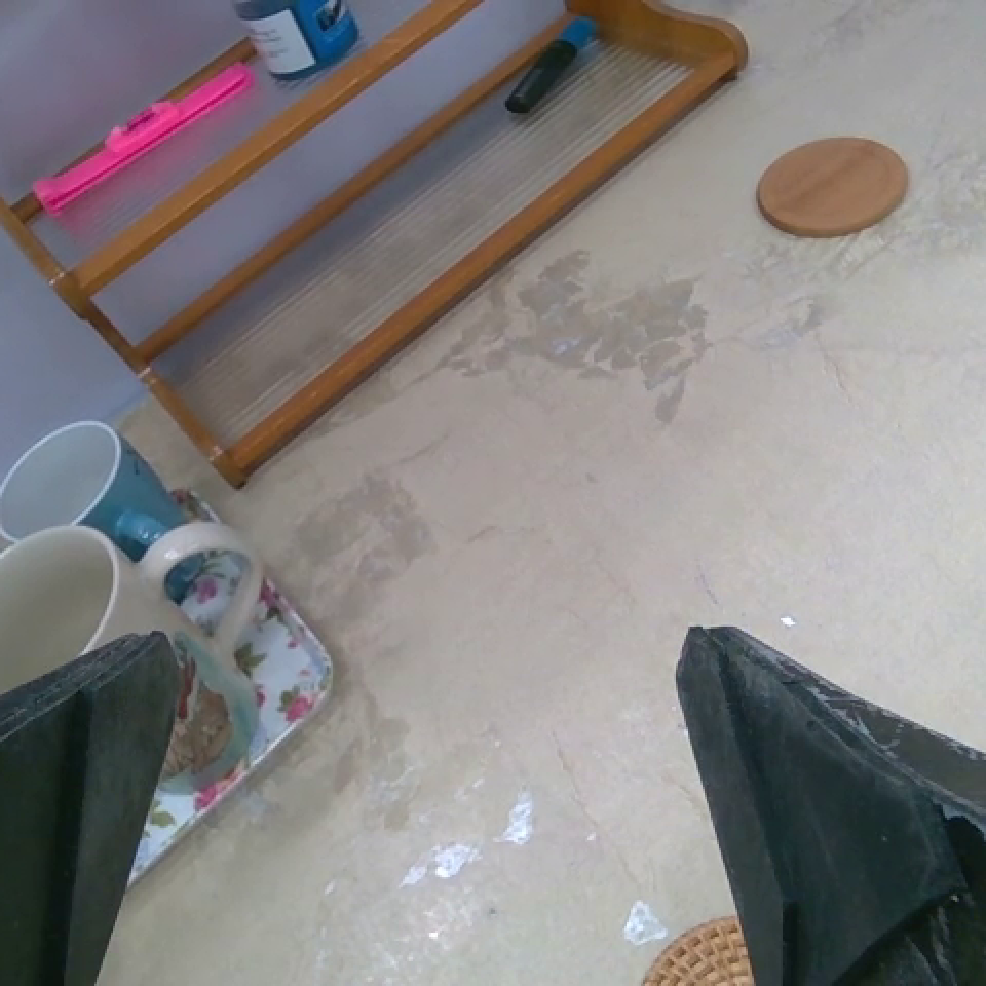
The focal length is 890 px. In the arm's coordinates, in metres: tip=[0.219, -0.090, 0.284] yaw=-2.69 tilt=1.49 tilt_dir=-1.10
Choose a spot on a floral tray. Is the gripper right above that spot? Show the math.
Floral tray: pixel (280, 652)
Where the gripper would land: (673, 956)
Error right in the image ~ -0.196 m
Error up in the image ~ 0.167 m
Image right, in the arm's axes = (cos(yaw), sin(yaw)) = (cos(-2.69), sin(-2.69)) = (-0.900, -0.436)
Image up, in the arm's axes = (-sin(yaw), cos(yaw)) = (0.436, -0.900)
Move = error right * image right + error up * image up = -0.196 * (-0.900, -0.436) + 0.167 * (0.436, -0.900) = (0.249, -0.065) m
Goal = tip + move = (0.219, -0.090) + (0.249, -0.065) = (0.468, -0.155) m
Length of the move = sqrt(0.249**2 + (-0.065)**2) = 0.257 m
Lined up (within 0.02 m)? 0.257 >= 0.02, so no
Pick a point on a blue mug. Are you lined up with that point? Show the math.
Blue mug: pixel (81, 481)
Where the gripper would land: (673, 956)
Error right in the image ~ -0.284 m
Error up in the image ~ 0.243 m
Image right, in the arm's axes = (cos(yaw), sin(yaw)) = (cos(-2.69), sin(-2.69)) = (-0.900, -0.436)
Image up, in the arm's axes = (-sin(yaw), cos(yaw)) = (0.436, -0.900)
Move = error right * image right + error up * image up = -0.284 * (-0.900, -0.436) + 0.243 * (0.436, -0.900) = (0.362, -0.095) m
Goal = tip + move = (0.219, -0.090) + (0.362, -0.095) = (0.581, -0.185) m
Length of the move = sqrt(0.362**2 + (-0.095)**2) = 0.374 m
Lined up (within 0.02 m)? 0.374 >= 0.02, so no
